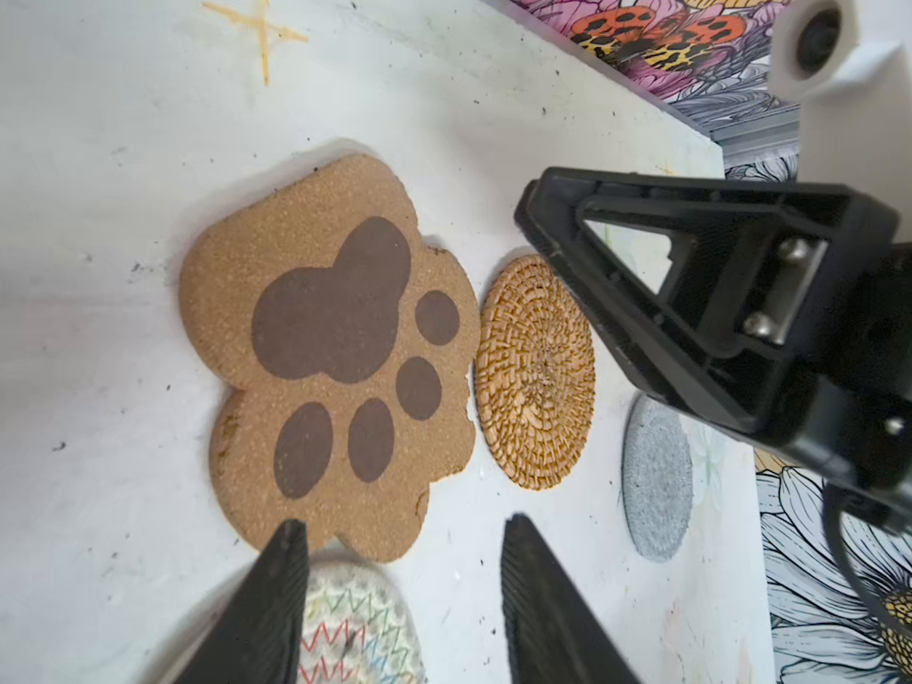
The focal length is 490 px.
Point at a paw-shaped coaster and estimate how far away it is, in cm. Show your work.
Location: (330, 317)
Opposite edges: (305, 178), (375, 559)
Apparent size = sqrt((375 - 305)^2 + (559 - 178)^2) = 387 px
True size ≈ 11.8 cm
Depth = focal length * true size / apparent size = 490 * 11.8 / 387 = 14.9 cm
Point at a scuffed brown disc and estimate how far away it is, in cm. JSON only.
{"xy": [534, 369], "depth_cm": 23.7}
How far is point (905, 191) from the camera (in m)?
0.140
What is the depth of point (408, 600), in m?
0.175
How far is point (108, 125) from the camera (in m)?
0.122
